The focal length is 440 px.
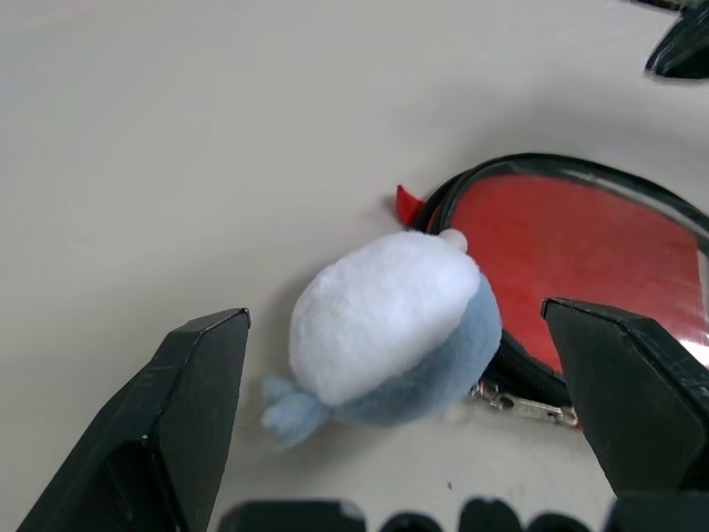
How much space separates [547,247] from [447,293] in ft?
0.40

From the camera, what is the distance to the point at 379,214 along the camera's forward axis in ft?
0.81

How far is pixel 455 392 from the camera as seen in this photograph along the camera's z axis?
14.3 cm

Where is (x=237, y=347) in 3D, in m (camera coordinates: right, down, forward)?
(-0.026, 0.017, 0.098)

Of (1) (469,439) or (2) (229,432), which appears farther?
(1) (469,439)

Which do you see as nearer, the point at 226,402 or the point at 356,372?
the point at 226,402

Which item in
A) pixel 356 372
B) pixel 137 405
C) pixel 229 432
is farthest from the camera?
pixel 356 372

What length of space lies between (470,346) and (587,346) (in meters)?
0.06

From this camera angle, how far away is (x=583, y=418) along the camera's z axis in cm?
8.7

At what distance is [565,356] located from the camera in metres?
0.10

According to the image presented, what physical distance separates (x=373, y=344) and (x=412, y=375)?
0.054 feet

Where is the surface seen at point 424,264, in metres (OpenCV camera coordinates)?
(0.023, -0.002, 0.142)

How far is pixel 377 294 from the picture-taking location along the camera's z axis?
13.8cm

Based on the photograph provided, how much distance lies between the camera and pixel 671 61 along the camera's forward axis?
0.16 metres

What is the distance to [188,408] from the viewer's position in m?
0.07

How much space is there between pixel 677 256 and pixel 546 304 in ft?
0.61

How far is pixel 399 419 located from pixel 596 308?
7.4 centimetres

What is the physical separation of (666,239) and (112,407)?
11.33 inches

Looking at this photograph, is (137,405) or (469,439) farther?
(469,439)

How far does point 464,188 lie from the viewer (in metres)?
0.24

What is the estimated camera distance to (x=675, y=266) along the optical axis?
0.767 ft

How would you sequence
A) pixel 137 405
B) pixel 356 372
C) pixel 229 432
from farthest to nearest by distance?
pixel 356 372
pixel 229 432
pixel 137 405

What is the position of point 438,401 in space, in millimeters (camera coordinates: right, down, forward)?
(27, 43, 140)
